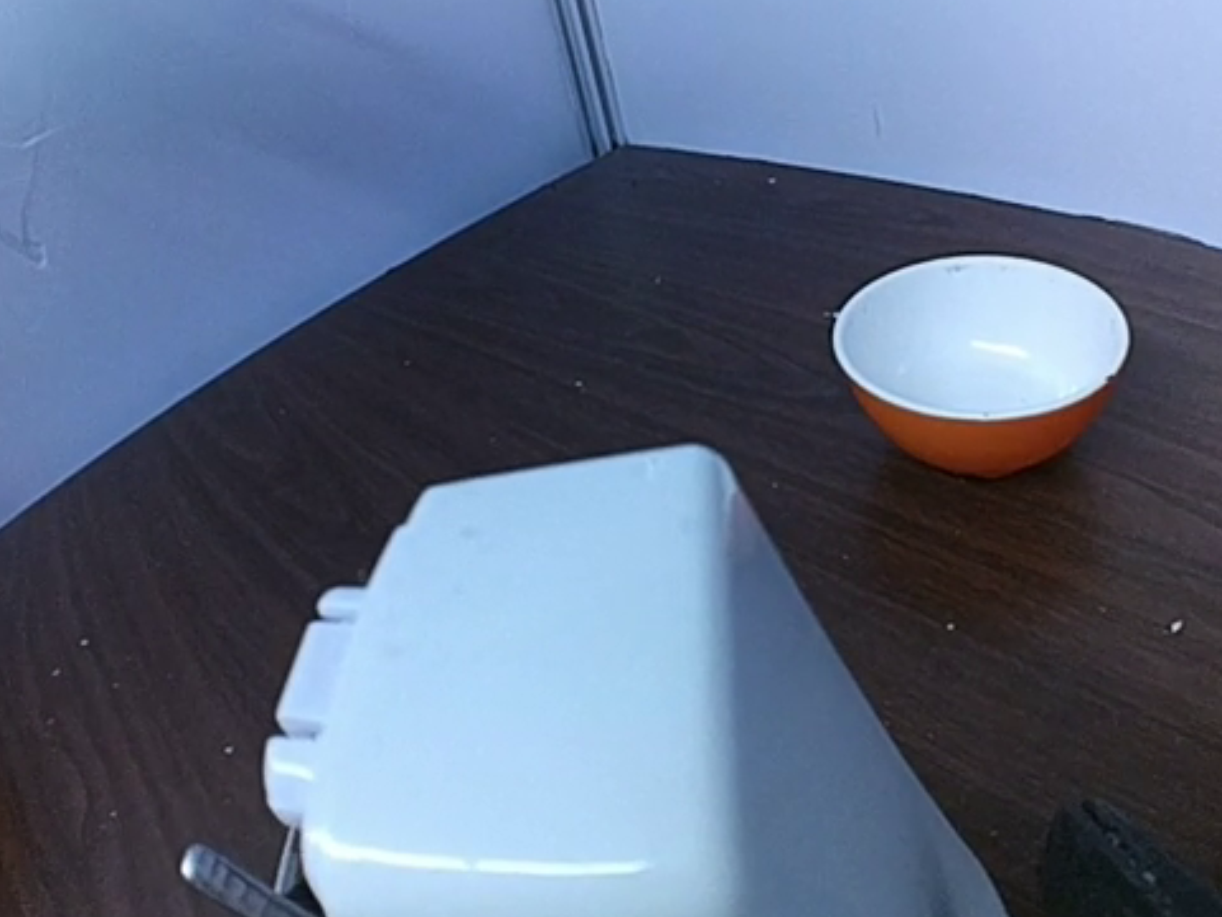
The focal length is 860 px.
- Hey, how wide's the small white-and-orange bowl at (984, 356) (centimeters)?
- 10.8 centimeters
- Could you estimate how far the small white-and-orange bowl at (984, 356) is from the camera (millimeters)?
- 367 millimeters
